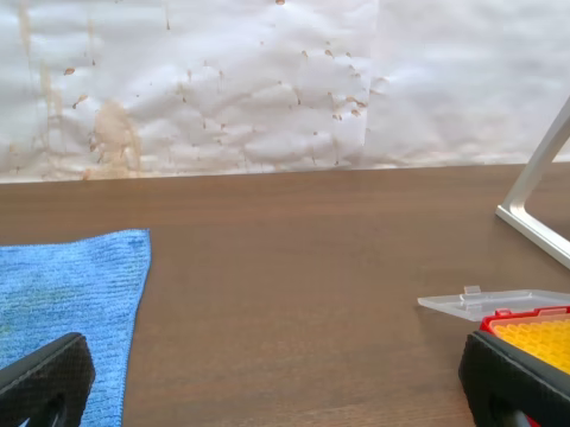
From this vantage point, how far off is point column 29, row 394 in m? Roughly is fine.
0.08 m.

Next, the distance between point column 90, row 32 and point column 29, row 394. Answer in m. Roughly is fine.
0.55 m.

Need the closer of point column 211, row 254 and point column 90, row 32 to the camera.
Point column 211, row 254.

Judging from the image, how far is point column 211, row 254 from point column 32, row 375 in m? Roughly is fine.
0.35 m.

Is point column 312, row 173 at less than 1 m from the camera? Reply YES or NO.
YES.

Find the depth of point column 32, row 375. Answer in m. Roughly is fine.
0.08 m.

Which is nearer in depth, point column 106, row 81 or point column 369, row 106?
Point column 106, row 81.

